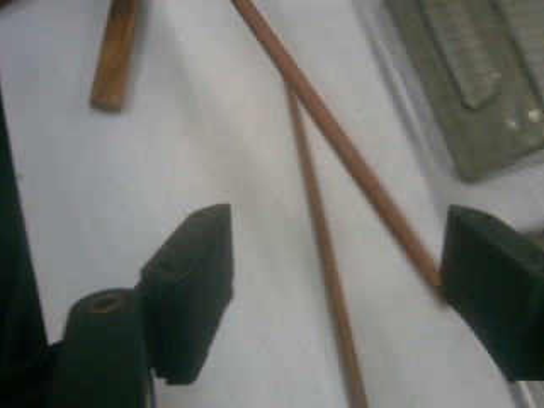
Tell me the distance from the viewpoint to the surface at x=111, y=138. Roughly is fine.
0.21 metres.
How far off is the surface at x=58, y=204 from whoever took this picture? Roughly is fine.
0.20 metres.
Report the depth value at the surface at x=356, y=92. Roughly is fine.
0.23 metres.
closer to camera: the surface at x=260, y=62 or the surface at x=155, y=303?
The surface at x=155, y=303.
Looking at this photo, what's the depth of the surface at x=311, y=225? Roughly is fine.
0.21 metres.
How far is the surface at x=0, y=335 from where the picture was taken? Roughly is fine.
0.23 metres.
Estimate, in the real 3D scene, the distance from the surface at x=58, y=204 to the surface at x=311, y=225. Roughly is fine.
0.13 metres.
